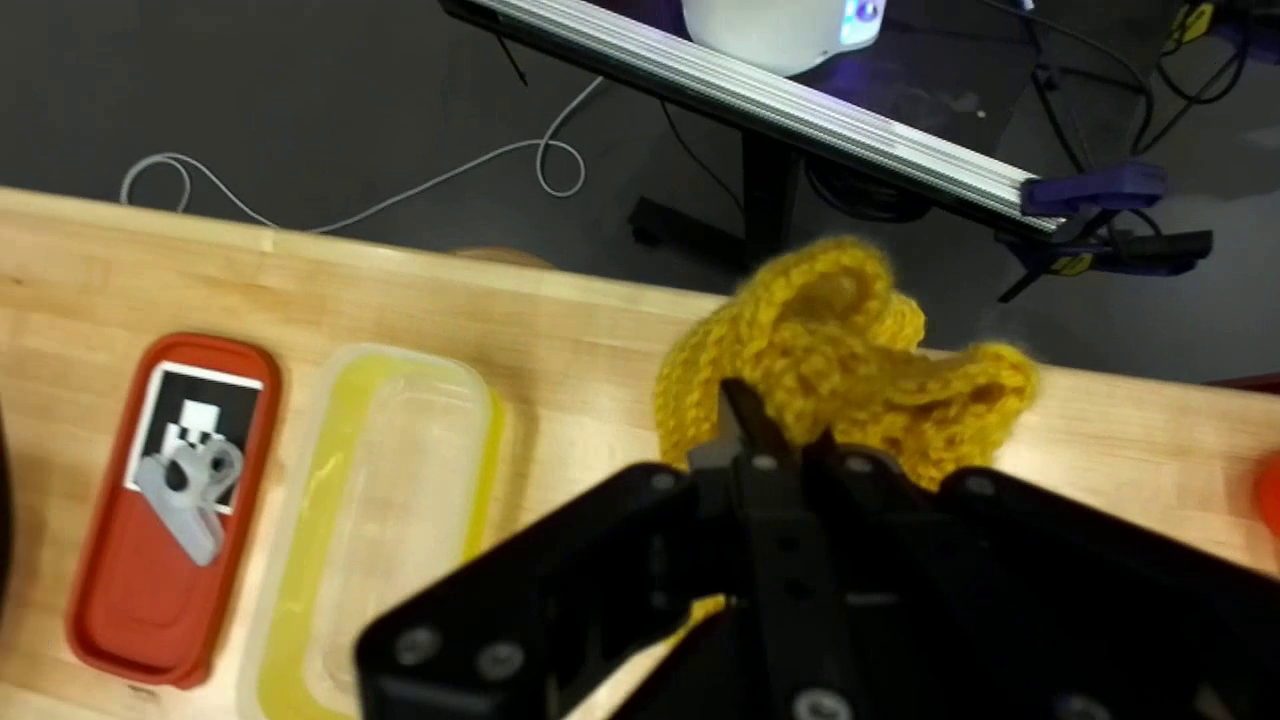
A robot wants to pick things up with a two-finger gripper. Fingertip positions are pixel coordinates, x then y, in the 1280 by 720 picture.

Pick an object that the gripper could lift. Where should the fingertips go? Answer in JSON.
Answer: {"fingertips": [[145, 515], [250, 470]]}

